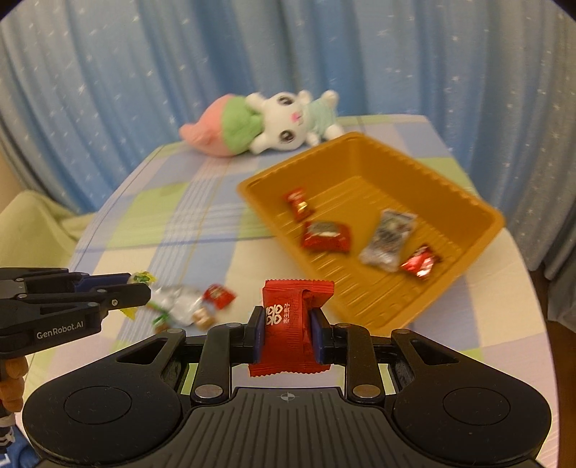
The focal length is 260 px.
<question>Relative to the camera, is the spot at pixel column 291, row 40 nearer than the spot at pixel column 235, row 274? Return a boolean.</question>
<answer>false</answer>
<question>Range to the spot at pixel column 245, row 211, in mm?</question>
<answer>423</answer>
<question>Tell me the distance from the viewpoint to the spot at pixel column 439, row 43. (Unit: mm)</question>
<answer>483</answer>
<question>Which is at a greater distance from the camera, the spot at pixel column 289, row 259 or the spot at pixel column 266, row 101?</question>
<answer>spot at pixel column 266, row 101</answer>
